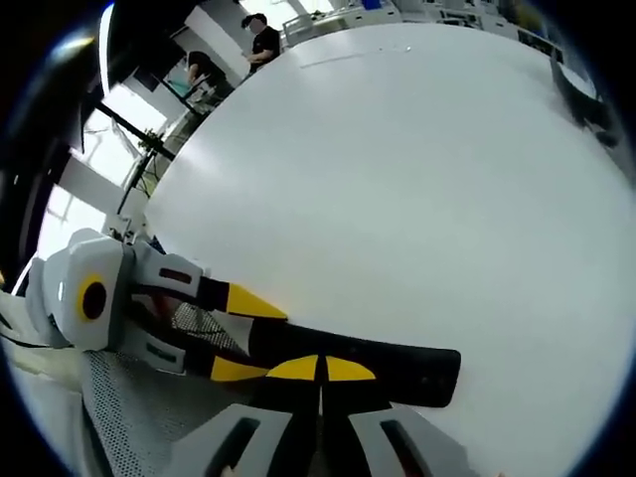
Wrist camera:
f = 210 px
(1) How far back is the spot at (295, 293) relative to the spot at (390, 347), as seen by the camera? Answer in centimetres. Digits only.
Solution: 6.4
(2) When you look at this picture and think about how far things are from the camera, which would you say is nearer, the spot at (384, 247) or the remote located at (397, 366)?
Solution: remote located at (397, 366)
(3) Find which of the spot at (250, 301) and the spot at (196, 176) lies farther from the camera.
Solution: spot at (196, 176)
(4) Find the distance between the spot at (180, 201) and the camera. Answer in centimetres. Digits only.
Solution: 38.4
